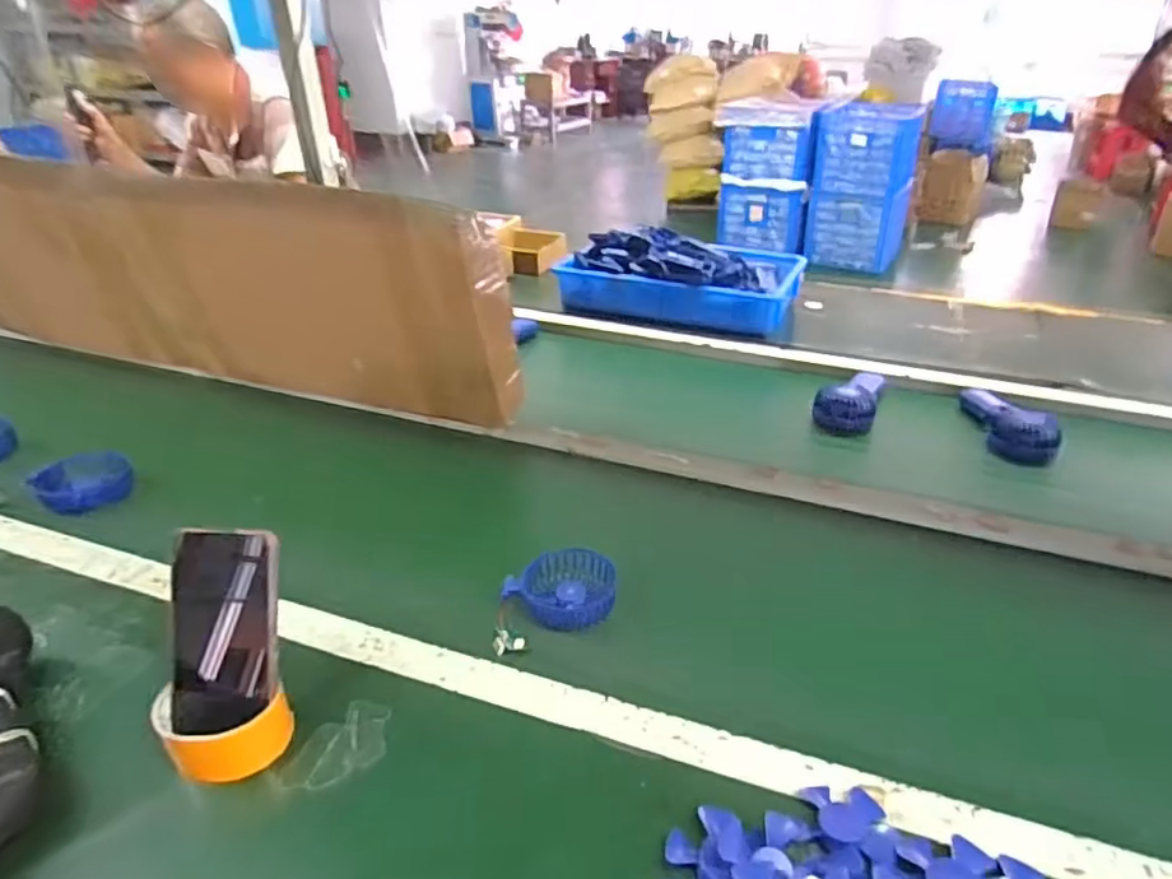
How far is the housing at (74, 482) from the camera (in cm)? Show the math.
Edges: (35, 498), (133, 467)
Actual size ≈ 11.8 cm
Apparent size = √((133 − 35)² + (498 − 467)²) = 103 px
Focal length ≈ 730 px
Distance from the camera = focal length × actual size / apparent size = 730 × 11.8 / 103 = 83.6 cm
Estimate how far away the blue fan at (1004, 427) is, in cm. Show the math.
Edges: (957, 400), (1062, 438)
Actual size ≈ 16.0 cm
Apparent size = √((1062 − 957)² + (438 − 400)²) = 112 px
Distance from the camera = focal length × actual size / apparent size = 730 × 16.0 / 112 = 104.3 cm
